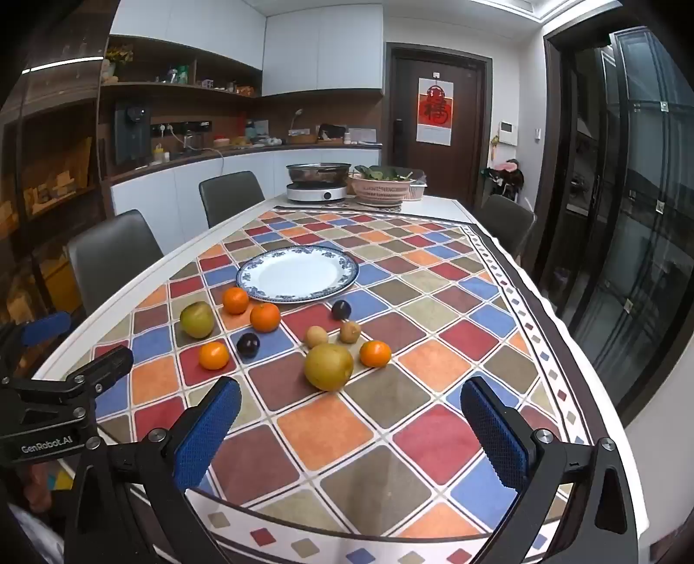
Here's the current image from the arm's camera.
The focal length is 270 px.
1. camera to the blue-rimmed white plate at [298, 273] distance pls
47.2 centimeters
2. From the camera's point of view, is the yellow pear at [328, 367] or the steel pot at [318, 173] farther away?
The steel pot
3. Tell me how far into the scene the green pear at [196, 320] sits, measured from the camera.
29.8 centimeters
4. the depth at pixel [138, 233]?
74.1 centimeters
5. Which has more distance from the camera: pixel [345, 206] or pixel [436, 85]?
Pixel [436, 85]
